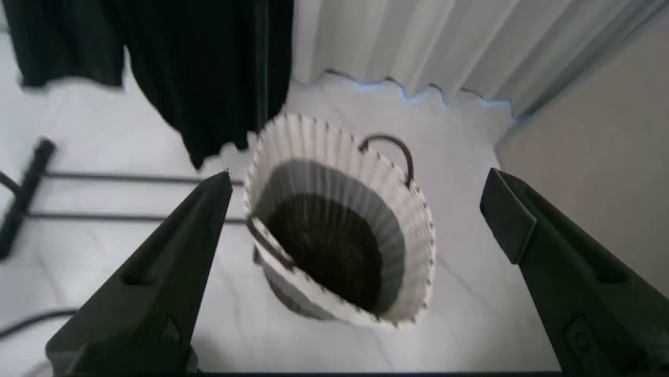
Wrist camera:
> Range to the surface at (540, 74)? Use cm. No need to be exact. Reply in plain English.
About 143 cm from the camera.
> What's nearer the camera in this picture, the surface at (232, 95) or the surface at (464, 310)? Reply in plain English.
The surface at (232, 95) is the nearer one.
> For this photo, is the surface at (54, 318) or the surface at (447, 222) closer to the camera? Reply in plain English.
The surface at (54, 318) sits closer.
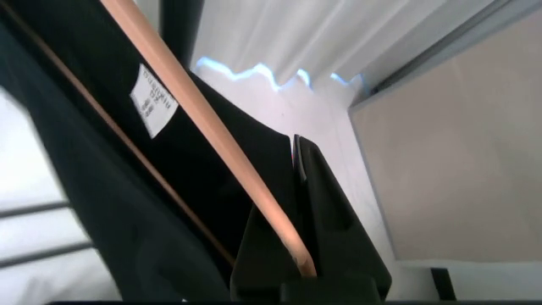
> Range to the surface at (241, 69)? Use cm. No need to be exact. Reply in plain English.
About 129 cm from the camera.
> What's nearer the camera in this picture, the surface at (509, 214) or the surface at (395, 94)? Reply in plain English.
The surface at (509, 214) is the nearer one.
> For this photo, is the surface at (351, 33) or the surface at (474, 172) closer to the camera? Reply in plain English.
The surface at (474, 172) sits closer.
